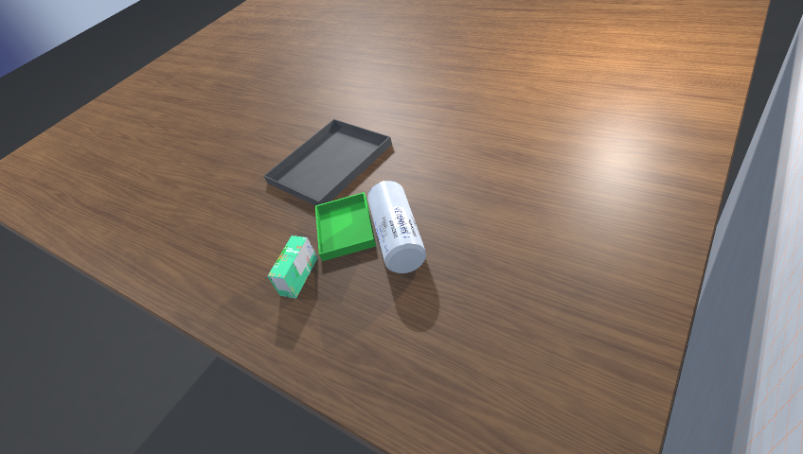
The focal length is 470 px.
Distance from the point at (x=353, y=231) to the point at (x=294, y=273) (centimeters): 11.3
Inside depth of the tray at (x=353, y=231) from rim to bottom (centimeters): 1.2
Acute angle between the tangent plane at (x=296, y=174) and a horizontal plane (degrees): 0
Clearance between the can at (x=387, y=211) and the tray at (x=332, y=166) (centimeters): 8.0
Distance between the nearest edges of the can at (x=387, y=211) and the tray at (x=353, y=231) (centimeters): 0.7
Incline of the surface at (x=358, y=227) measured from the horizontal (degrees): 0
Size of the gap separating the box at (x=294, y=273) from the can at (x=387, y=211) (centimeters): 9.0
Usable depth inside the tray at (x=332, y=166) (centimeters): 1.5
